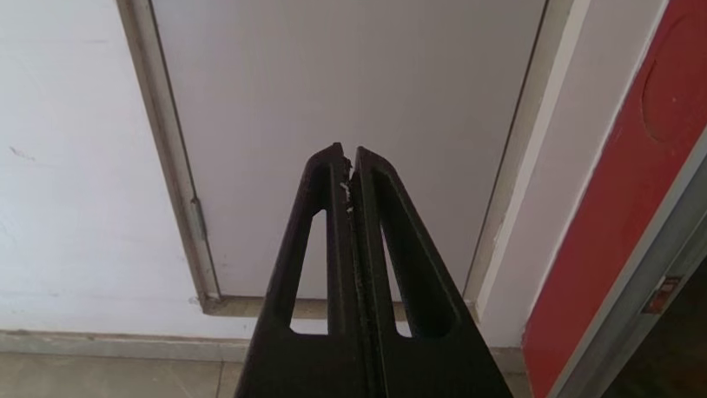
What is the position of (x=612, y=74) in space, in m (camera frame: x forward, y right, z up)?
(0.773, 0.334, 0.162)

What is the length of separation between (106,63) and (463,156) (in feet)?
1.785

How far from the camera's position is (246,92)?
2.697ft

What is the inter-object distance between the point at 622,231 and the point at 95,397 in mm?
1082

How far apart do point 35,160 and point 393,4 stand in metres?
0.606

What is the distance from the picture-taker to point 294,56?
782 millimetres

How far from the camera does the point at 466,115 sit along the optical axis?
855 millimetres

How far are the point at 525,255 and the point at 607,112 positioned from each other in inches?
12.30

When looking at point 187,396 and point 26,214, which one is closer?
point 26,214

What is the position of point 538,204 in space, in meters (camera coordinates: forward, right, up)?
(0.946, 0.293, -0.008)

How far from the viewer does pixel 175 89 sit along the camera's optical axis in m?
0.821

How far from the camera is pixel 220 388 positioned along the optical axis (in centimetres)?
124.0

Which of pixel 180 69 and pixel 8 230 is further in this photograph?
pixel 8 230

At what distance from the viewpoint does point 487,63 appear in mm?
795

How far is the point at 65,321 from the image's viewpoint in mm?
1208

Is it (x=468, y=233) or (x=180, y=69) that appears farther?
(x=468, y=233)

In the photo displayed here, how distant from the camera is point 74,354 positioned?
4.181 ft

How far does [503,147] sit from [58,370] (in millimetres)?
1071

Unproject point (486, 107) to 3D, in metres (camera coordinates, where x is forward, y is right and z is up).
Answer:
(0.848, 0.192, 0.133)

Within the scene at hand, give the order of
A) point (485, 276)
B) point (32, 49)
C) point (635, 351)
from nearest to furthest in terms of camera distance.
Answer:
point (32, 49)
point (635, 351)
point (485, 276)

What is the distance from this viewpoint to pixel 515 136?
88.7 cm

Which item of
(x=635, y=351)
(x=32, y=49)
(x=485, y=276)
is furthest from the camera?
(x=485, y=276)

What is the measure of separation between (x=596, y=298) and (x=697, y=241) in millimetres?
187
